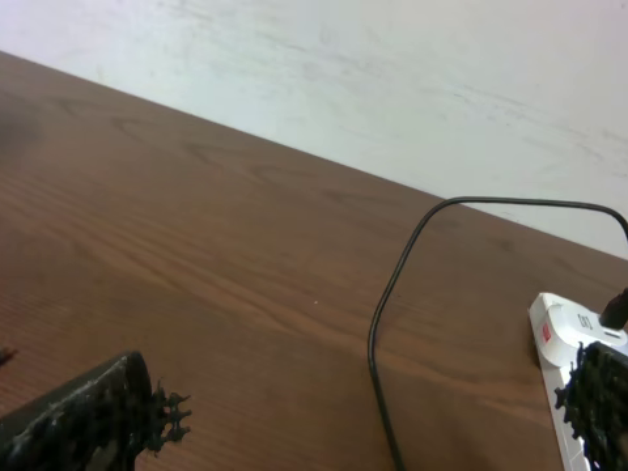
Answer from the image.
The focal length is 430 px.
Would you need to slide right to line up with the white adapter?
yes
fingertips to the white adapter, forward component along the gripper's axis only?
about 19.7 centimeters
